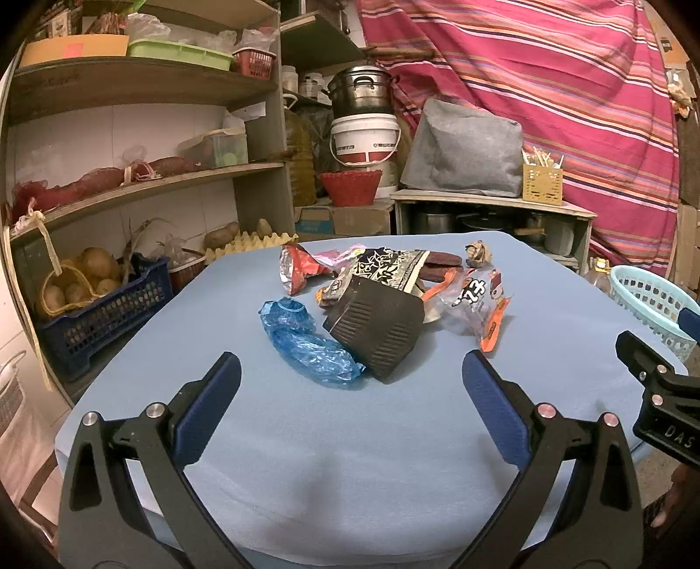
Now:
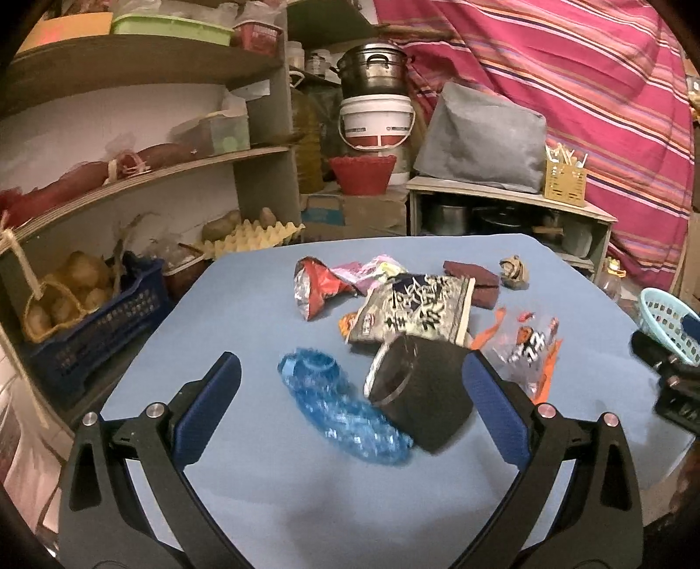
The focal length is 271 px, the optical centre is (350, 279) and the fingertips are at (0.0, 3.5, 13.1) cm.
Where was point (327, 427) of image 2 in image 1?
[295, 357]
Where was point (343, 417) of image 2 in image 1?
[307, 347]
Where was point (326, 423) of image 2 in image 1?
[293, 353]
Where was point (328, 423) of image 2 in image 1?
[295, 353]
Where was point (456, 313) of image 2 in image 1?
[406, 271]
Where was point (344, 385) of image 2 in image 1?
[311, 328]
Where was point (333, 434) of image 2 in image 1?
[299, 362]
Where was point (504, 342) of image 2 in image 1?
[451, 292]
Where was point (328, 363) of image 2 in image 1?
[299, 308]
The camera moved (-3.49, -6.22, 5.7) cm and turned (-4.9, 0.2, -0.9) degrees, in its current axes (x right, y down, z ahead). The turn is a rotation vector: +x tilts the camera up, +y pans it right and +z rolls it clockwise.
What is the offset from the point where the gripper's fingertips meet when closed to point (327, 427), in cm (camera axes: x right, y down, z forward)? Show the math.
Match in image 1: (295, 357)
Lens distortion: too large to triangulate
Depth ≈ 17.8 cm
Right of the camera ≈ -1.6 cm
Down from the camera ≈ 11.0 cm
From the fingertips = (right, down, depth) - fingertips = (-1.6, 11.0, 17.8) - (0.0, 3.5, 13.1) = (-1.6, 7.5, 4.7) cm
Between the fingers? no
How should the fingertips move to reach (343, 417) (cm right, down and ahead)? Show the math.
Match in image 1: (307, 347)
Lens distortion: too large to triangulate
Depth ≈ 17.6 cm
Right of the camera ≈ -0.5 cm
Down from the camera ≈ 9.9 cm
From the fingertips = (right, down, depth) - fingertips = (-0.5, 9.9, 17.6) - (0.0, 3.5, 13.1) = (-0.5, 6.4, 4.5) cm
Between the fingers? no
